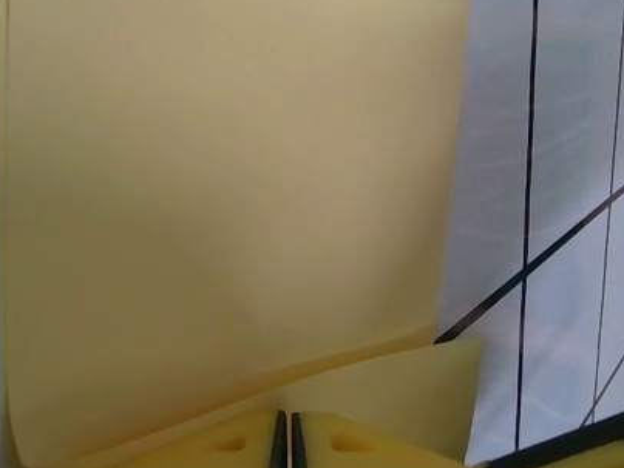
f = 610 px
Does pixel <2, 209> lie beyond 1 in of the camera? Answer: yes
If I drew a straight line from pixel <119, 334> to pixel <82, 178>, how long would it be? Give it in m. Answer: That's roughly 0.021 m.
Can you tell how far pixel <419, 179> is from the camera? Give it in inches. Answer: Pixel <419, 179> sits about 5.1 in away.
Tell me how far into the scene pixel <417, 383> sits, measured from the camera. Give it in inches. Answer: Approximately 5.5 in.
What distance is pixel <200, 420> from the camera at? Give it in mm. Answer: It's 89 mm away.
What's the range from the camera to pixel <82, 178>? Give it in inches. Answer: Roughly 2.7 in from the viewpoint.
